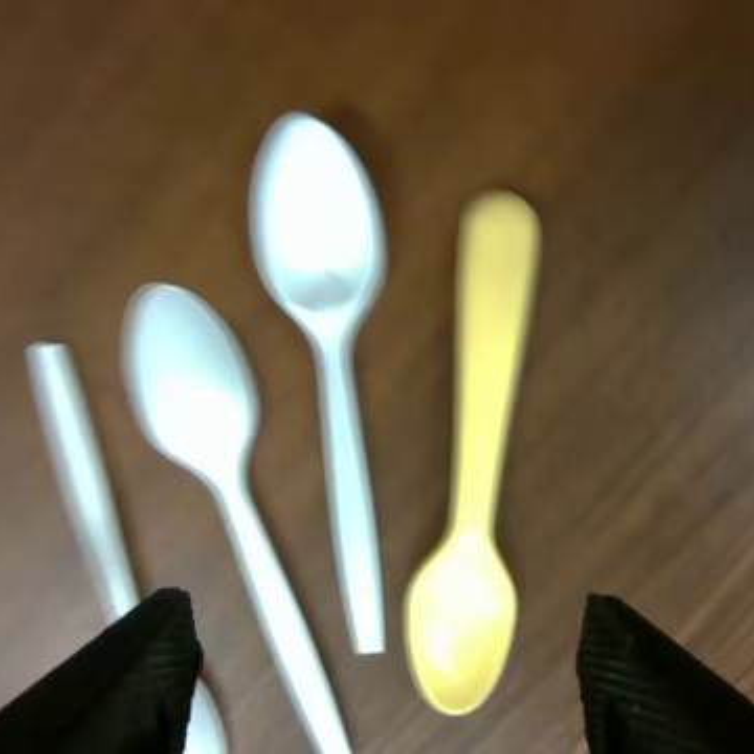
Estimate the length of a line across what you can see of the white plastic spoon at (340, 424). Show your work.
Real span ≈ 17.1 cm
Edge pixels: (302, 114), (369, 653)
Span in the image = √((369 - 302)² + (653 - 114)²) = 543 px
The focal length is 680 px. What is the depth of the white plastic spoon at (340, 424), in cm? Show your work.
Distance = focal length × real span / span in the image = 680 × 17.1 / 543 = 21.4 cm
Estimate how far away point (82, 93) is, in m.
0.22
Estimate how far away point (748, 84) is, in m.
0.21
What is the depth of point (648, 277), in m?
0.21
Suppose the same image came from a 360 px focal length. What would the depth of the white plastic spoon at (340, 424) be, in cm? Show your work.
Distance = focal length × real span / span in the image = 360 × 17.1 / 543 = 11.3 cm
